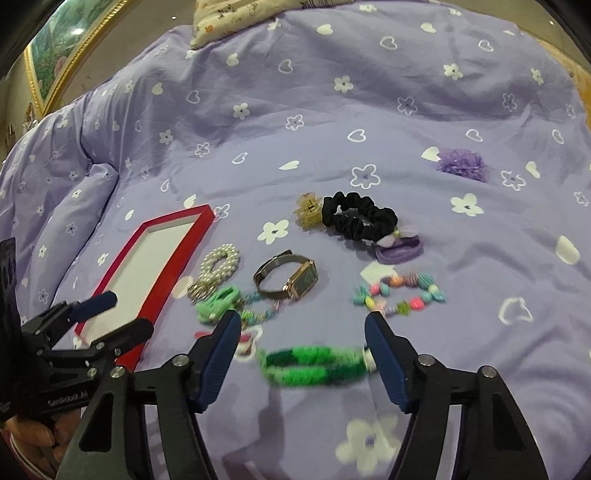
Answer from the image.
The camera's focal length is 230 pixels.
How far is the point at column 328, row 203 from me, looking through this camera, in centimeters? Depth: 25.7 cm.
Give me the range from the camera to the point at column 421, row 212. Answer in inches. That's 9.5 in.
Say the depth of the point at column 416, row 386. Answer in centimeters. The depth is 6.0 cm.
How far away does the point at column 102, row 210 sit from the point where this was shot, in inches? The point at column 102, row 210 sits about 25.6 in away.
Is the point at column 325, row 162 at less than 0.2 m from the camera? No.
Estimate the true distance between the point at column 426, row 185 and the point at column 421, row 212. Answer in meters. Approximately 0.051 m.
